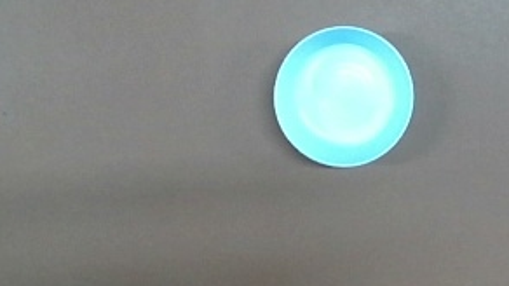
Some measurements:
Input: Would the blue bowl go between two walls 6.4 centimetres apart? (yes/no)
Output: No
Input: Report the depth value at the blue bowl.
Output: 61.0 centimetres
